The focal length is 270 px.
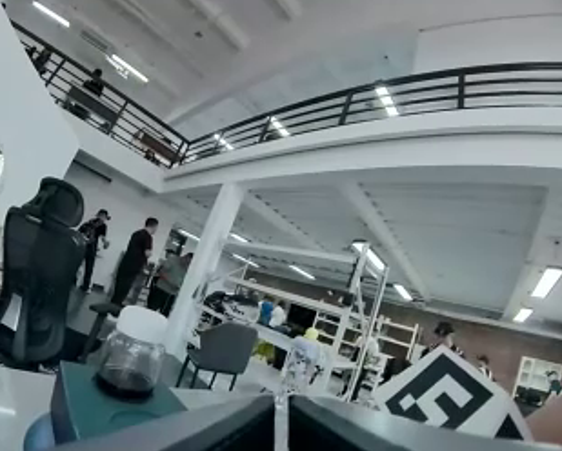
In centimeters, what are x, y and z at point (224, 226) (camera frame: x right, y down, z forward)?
(-71.7, 0.4, 346.1)

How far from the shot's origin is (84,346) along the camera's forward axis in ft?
3.86

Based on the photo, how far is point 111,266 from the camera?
16.384 feet

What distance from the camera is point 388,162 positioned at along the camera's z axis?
2.17 metres

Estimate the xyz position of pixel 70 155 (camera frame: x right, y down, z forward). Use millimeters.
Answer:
(-2541, -914, 2872)

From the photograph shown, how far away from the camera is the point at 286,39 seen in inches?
183.58

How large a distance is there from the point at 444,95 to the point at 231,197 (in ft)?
8.76

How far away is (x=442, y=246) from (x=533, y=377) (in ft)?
10.92

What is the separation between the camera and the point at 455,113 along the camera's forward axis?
1870mm

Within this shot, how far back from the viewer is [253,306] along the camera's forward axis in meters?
2.88

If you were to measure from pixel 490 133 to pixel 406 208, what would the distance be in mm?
1559

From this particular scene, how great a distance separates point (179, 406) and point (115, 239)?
18.699 feet

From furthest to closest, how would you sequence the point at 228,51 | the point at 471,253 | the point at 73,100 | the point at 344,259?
the point at 228,51 > the point at 73,100 > the point at 471,253 > the point at 344,259

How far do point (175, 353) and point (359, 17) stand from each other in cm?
542.9

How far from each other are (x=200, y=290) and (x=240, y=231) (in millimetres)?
2600

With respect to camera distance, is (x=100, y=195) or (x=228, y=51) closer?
(x=100, y=195)

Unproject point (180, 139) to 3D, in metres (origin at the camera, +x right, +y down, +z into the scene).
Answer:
(-2.025, -1.792, 5.405)

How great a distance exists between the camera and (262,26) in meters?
4.98

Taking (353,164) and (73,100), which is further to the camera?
(73,100)

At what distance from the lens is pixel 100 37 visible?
5.34 m

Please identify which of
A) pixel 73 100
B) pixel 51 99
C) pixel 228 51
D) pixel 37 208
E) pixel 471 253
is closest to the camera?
pixel 37 208

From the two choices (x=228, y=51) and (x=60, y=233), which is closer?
(x=60, y=233)

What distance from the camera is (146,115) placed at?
494.6 centimetres
